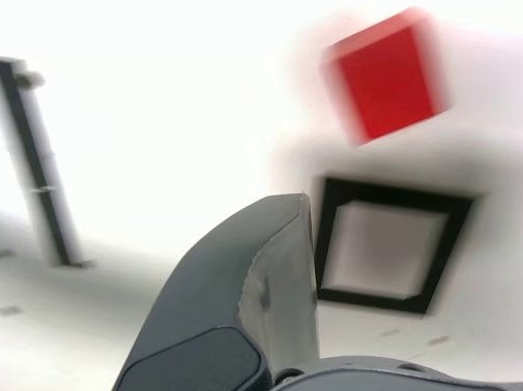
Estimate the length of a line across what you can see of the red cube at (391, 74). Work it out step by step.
Actual span ≈ 3.7 cm
Edges: (343, 92), (430, 60)
Apparent span = √((430 − 343)² + (92 − 60)²) = 93 px
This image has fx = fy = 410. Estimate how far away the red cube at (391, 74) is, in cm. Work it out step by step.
Distance from the camera = focal length × actual span / apparent span = 410 × 3.7 / 93 = 16.3 cm
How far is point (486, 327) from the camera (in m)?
0.302
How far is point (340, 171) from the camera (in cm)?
24.0
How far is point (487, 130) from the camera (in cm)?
21.7
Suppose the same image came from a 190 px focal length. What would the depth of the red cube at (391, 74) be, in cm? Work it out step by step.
Distance from the camera = focal length × actual span / apparent span = 190 × 3.7 / 93 = 7.6 cm
